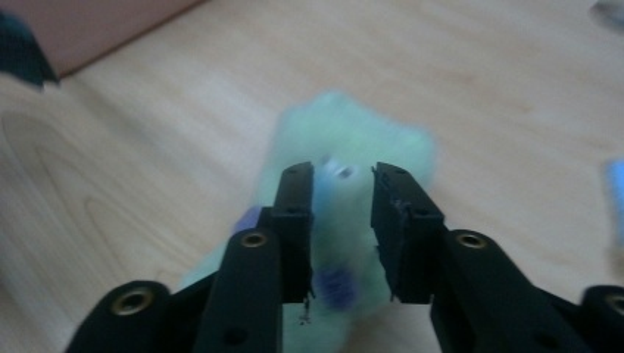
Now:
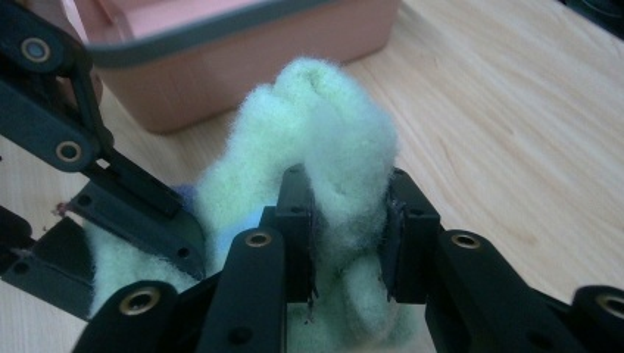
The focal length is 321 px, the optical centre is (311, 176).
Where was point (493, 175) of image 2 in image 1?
[419, 38]
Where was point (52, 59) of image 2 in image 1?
out of view
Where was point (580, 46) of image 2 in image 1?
out of view
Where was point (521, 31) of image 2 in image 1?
out of view
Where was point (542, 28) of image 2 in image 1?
out of view
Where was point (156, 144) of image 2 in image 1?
[48, 93]
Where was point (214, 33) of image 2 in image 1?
out of view
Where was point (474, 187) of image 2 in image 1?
[406, 51]
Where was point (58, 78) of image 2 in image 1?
moved
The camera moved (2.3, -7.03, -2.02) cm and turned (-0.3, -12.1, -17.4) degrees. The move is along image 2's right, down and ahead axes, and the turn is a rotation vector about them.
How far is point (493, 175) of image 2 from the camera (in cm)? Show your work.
Same point in image 1: (419, 38)
Lens distortion: small
Corrected for the turn = (419, 38) rotated by (0.3, 12.1, 17.4) degrees = (544, 74)
Shift in y = 74 - 175 = -101 px
Pixels from centre = 74 - 176 = -102 px
Depth = (focal length * move down - pixels from centre * move ahead) / shift = (321 * (-7.03) - (-102) * (-2.02)) / (-101) = (-2256.63 - 206.04) / (-101) = -2462.67 / (-101) = 24.4 cm
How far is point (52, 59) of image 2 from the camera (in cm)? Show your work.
Same point in image 1: out of view, so can't triangulate
Estimated depth: about 6.9 cm
